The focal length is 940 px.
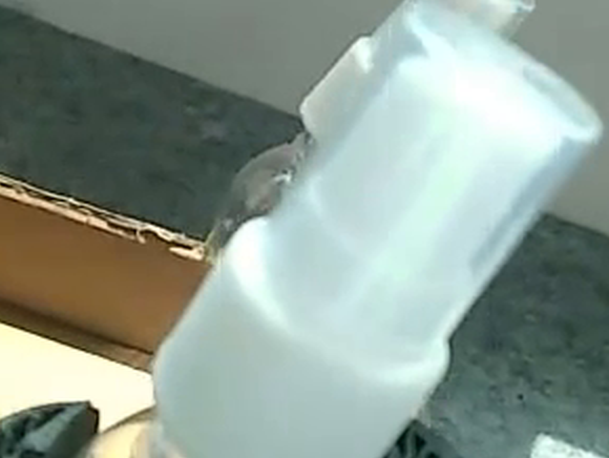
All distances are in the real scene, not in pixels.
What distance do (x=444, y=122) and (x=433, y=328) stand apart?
1.9cm

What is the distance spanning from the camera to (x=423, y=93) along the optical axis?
0.078 meters

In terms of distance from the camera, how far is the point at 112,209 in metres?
0.307

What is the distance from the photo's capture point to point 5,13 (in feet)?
1.241

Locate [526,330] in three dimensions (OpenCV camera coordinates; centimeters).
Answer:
(7.3, 3.4, 32.0)

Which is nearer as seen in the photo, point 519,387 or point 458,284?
point 458,284

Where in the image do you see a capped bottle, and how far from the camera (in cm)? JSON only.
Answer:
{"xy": [345, 314], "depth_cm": 8.1}

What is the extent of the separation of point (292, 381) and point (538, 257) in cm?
28.3

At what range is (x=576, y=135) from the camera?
3.20 inches

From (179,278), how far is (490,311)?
0.400 ft

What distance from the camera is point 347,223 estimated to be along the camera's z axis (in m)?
0.081

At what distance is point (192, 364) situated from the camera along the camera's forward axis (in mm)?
89

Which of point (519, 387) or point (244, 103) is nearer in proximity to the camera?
point (519, 387)

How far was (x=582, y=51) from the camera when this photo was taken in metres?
0.339

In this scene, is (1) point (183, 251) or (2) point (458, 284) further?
(1) point (183, 251)

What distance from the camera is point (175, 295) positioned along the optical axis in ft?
0.819

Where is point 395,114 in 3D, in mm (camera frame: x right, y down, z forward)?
(8, -9, 79)

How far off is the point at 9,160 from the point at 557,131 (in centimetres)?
26.0
